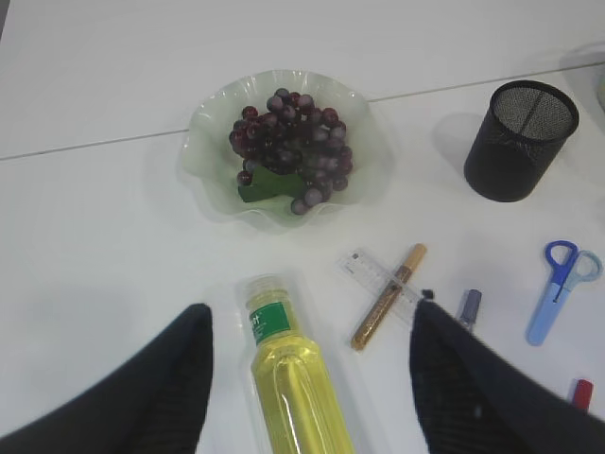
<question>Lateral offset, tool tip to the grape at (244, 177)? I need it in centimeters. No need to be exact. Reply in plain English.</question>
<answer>For the fingers to line up with the grape at (244, 177), the hand should shift 7cm to the left.</answer>
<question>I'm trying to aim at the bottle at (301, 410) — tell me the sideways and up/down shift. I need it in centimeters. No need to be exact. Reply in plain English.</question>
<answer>The alignment correction needed for the bottle at (301, 410) in the gripper frame is 1cm to the left and 20cm down.</answer>
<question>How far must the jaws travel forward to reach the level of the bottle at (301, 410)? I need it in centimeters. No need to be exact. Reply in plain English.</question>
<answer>The approach-axis offset between the TCP and the bottle at (301, 410) is 18cm.</answer>
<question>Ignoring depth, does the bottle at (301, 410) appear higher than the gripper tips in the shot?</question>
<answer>No.</answer>
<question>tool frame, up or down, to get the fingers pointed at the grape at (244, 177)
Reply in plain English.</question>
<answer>In the gripper's frame, the vertical direction toward the grape at (244, 177) is down.</answer>
